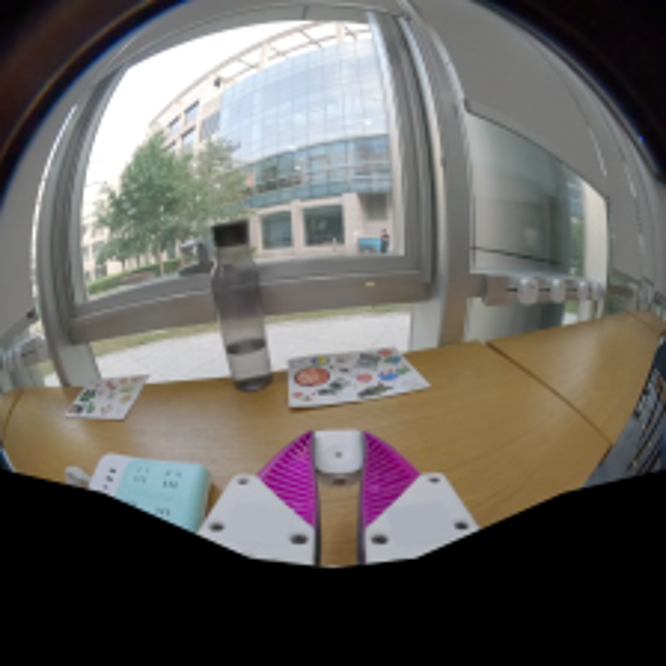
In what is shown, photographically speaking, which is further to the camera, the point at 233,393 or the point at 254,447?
the point at 233,393

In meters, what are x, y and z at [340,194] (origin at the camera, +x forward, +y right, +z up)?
(0.461, 0.013, 0.269)

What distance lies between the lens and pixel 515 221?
1.016 metres

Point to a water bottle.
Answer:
(239, 298)

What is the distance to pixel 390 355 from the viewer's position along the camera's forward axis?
1.527ft

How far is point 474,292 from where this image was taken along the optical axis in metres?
0.538

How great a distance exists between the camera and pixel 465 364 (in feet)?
1.380

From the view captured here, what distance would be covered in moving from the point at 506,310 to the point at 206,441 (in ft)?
4.441

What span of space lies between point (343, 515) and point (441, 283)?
1.399 ft

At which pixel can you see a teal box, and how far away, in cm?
(150, 486), 16.6 cm

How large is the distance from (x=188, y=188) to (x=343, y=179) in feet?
1.025

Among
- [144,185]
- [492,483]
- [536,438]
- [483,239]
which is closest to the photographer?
[492,483]

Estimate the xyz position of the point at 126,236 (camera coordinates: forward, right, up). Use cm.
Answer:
(39.7, -45.3, 20.9)

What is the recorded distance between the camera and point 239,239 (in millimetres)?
317

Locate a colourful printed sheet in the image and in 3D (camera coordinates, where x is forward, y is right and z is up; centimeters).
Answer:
[352,376], at (41.0, 3.0, -7.0)

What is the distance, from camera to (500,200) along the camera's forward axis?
104.3 cm

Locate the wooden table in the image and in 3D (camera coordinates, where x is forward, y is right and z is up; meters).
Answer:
(477,432), at (0.265, 0.175, -0.123)

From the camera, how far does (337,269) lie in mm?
474

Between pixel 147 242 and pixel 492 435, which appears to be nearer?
pixel 492 435

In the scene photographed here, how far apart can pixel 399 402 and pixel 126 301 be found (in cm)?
55.4

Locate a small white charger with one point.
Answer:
[337, 453]

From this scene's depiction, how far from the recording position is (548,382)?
0.325 metres
